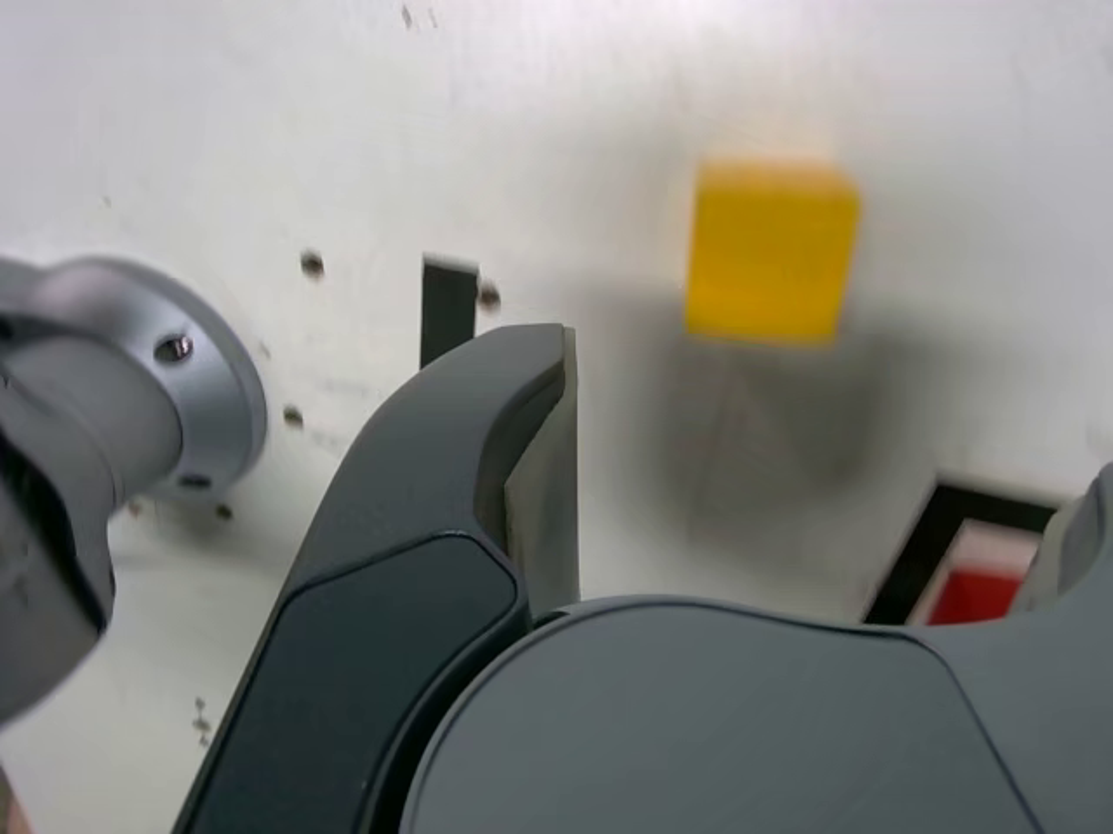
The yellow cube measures 3.8 cm across.
